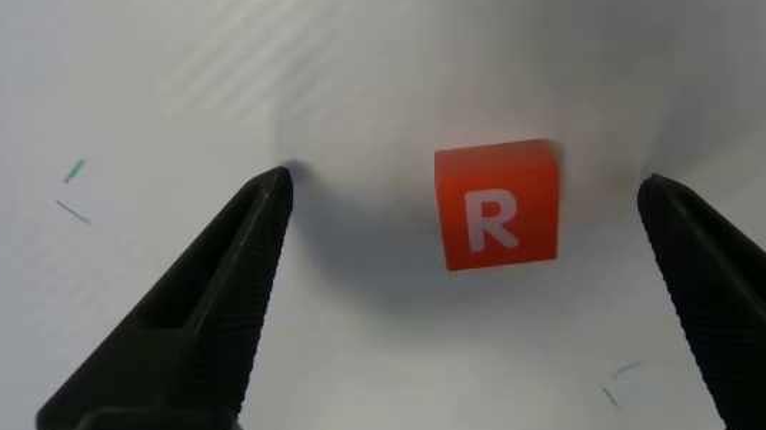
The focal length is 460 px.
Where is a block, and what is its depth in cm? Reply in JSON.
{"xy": [496, 179], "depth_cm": 10.9}
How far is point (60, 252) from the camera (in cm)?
13.8
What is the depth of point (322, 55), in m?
0.111
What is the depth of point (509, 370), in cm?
16.2
